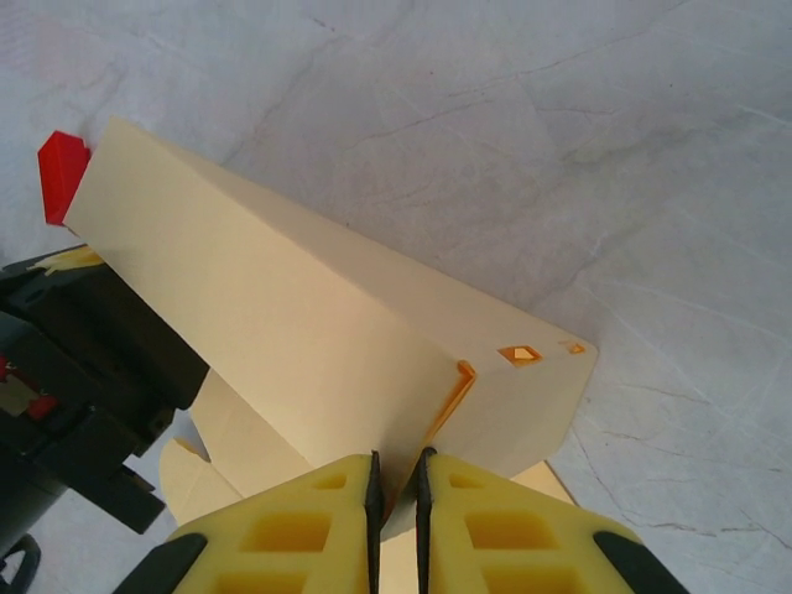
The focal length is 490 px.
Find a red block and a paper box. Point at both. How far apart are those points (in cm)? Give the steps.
Red block: at (60, 161), depth ~ 34.9 cm
Paper box: at (309, 309), depth ~ 10.7 cm
Difference in the image plane ~ 24.4 cm
Depth difference = 34.9 - 10.7 = 24.2 cm
Straight-line distance = sqrt(difference in the image plane**2 + depth difference**2) = sqrt(24.4**2 + 24.2**2) = 34.4 cm
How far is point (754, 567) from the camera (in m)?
0.138
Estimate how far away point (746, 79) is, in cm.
14.6
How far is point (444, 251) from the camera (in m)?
0.199
